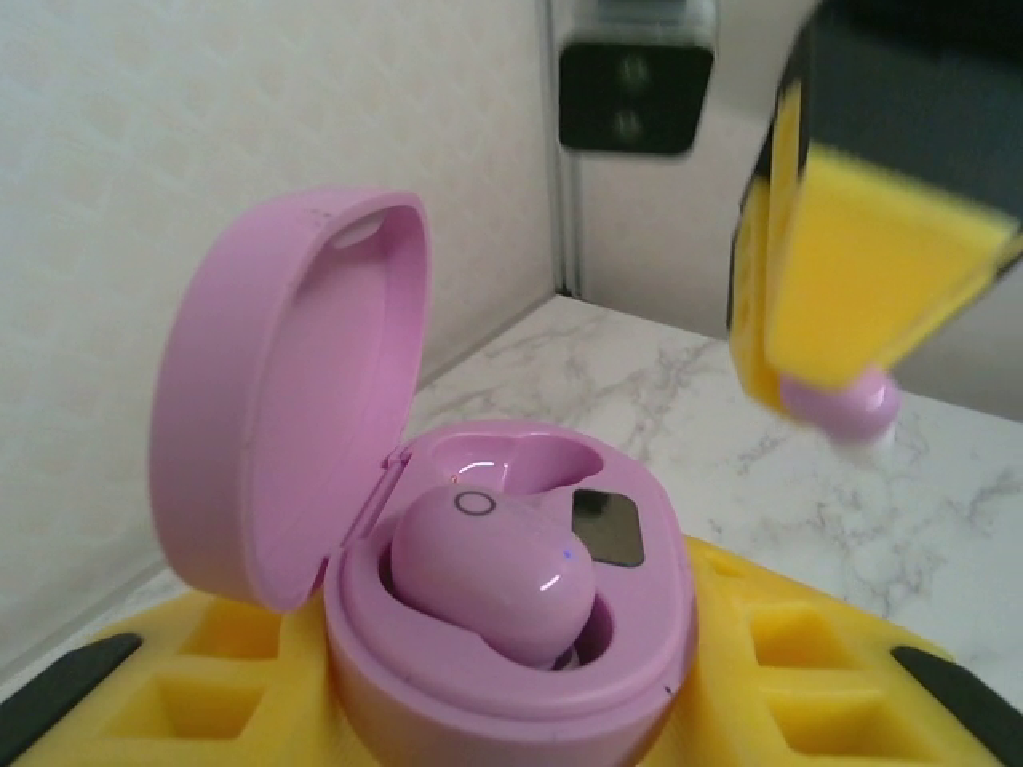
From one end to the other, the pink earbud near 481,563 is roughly 0.021 m.
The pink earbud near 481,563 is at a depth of 0.057 m.
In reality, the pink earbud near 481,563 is 0.013 m wide.
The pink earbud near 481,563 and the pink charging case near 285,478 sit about 0.027 m from each other.
